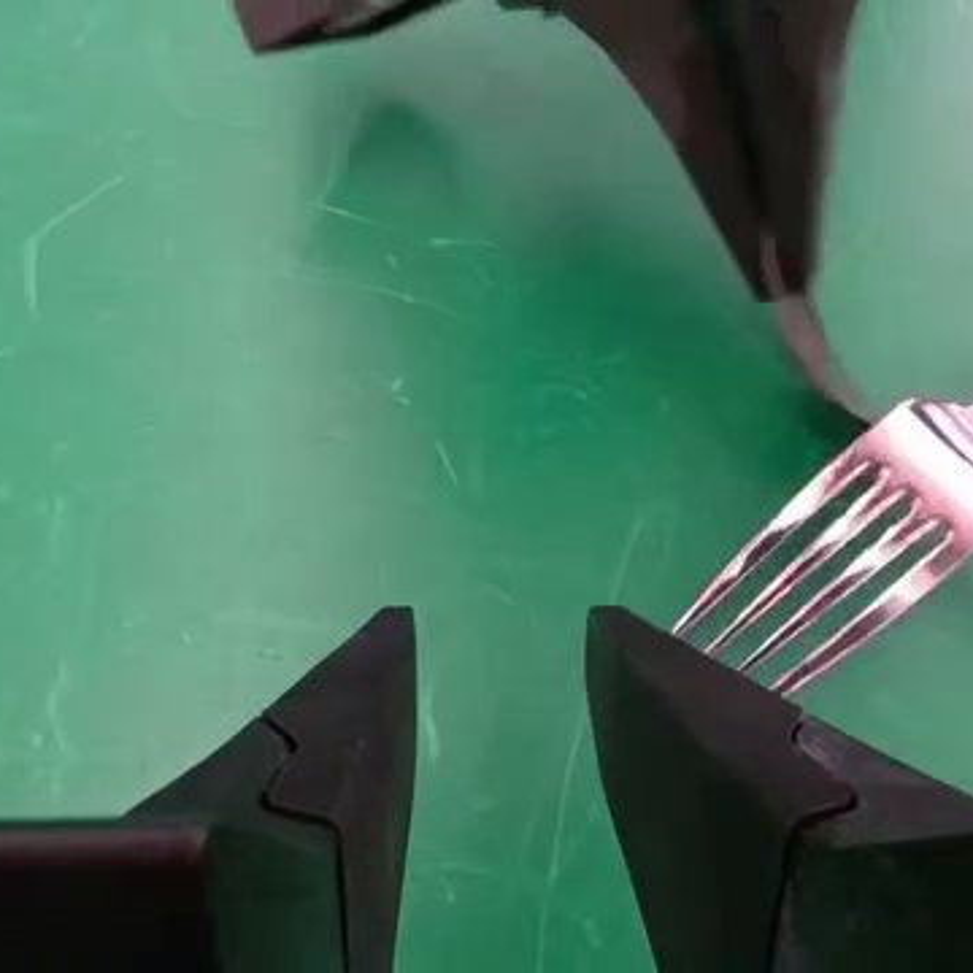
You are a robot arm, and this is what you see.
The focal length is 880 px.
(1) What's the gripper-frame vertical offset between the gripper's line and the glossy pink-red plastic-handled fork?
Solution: 5 mm up
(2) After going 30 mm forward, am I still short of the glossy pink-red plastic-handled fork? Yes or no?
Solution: yes
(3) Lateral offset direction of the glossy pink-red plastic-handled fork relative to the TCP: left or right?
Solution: right
